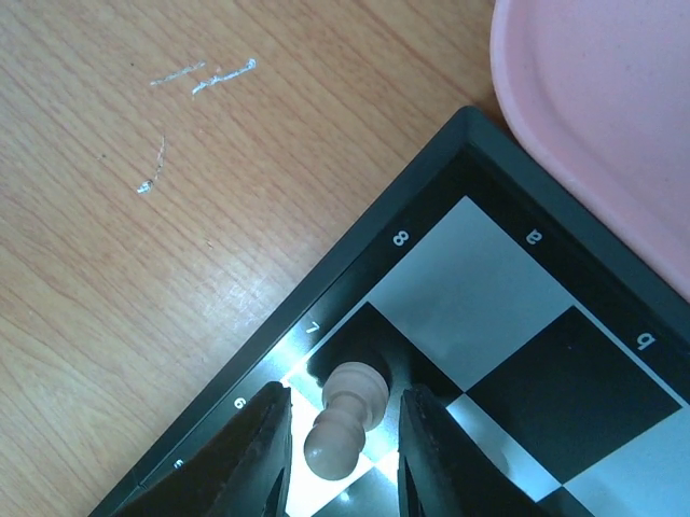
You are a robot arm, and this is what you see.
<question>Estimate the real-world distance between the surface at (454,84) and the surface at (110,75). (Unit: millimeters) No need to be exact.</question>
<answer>98</answer>
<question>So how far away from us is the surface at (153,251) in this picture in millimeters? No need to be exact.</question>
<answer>131</answer>
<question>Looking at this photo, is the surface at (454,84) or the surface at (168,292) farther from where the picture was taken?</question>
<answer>surface at (168,292)</answer>
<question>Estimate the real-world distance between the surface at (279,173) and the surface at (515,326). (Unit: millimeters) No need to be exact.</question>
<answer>72</answer>
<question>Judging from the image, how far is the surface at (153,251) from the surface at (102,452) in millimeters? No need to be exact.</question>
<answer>82</answer>
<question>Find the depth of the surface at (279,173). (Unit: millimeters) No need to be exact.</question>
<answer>116</answer>
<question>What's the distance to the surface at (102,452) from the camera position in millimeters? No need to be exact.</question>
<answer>153</answer>
